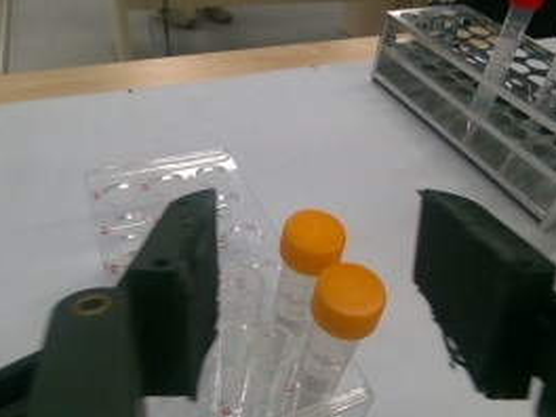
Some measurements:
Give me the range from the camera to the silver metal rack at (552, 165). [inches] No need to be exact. 13in
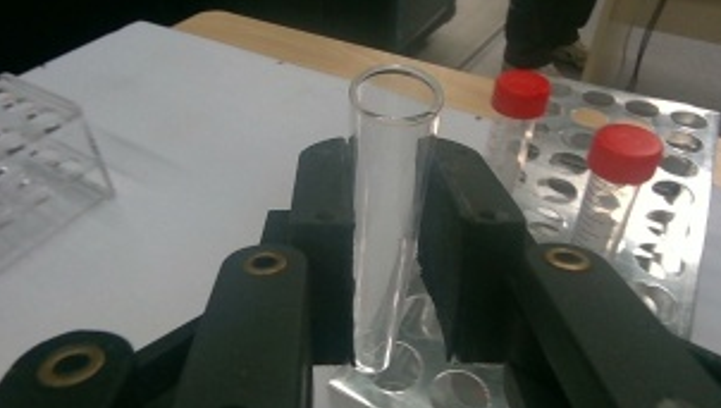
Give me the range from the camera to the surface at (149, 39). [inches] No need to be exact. 21in
